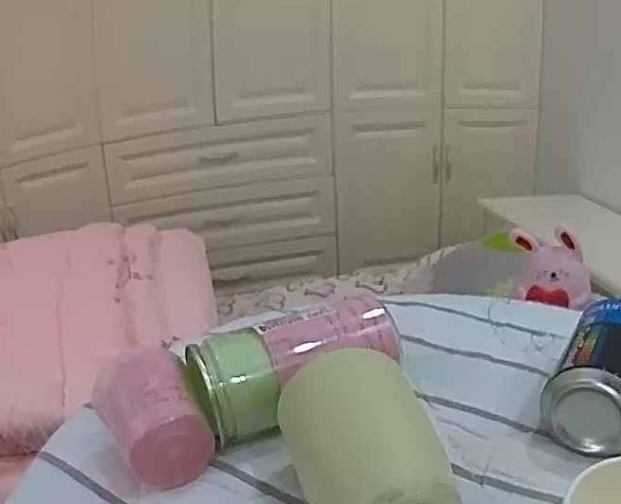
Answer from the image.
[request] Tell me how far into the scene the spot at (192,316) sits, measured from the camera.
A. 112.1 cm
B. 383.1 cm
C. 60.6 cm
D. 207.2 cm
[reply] A.
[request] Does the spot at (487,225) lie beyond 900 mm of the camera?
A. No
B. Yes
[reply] B.
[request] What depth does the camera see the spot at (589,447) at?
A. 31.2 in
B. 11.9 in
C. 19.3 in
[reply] B.
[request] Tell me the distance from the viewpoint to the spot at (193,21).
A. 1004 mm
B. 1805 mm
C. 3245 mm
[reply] B.
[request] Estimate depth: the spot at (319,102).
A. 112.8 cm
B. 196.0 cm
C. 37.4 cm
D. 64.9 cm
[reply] B.
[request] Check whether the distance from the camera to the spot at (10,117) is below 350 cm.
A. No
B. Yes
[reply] B.
